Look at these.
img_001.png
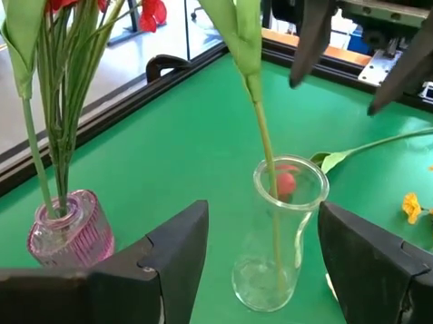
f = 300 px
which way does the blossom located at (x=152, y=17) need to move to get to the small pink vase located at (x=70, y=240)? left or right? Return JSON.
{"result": "left"}
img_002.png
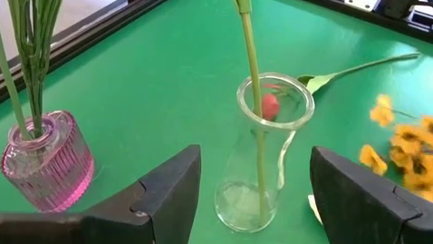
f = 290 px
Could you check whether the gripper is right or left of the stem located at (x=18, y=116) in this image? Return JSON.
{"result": "right"}
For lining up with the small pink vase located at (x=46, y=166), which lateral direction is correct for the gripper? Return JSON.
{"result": "left"}
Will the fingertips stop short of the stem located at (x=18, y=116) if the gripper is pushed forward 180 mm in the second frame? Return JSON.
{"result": false}
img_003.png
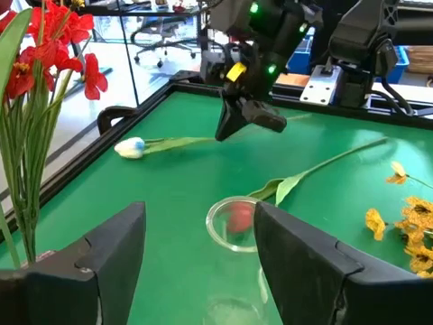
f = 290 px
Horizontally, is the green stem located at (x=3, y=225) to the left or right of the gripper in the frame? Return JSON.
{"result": "left"}
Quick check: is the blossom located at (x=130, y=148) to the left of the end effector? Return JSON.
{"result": true}
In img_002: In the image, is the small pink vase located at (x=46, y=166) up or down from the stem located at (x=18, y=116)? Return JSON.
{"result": "down"}
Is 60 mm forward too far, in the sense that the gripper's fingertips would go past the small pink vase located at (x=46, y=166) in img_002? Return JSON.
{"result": false}
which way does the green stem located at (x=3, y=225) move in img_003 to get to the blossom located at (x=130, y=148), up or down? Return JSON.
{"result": "up"}
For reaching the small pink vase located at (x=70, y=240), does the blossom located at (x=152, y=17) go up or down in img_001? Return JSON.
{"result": "down"}
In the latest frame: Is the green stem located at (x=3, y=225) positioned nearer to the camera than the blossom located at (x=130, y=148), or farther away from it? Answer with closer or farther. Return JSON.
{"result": "closer"}
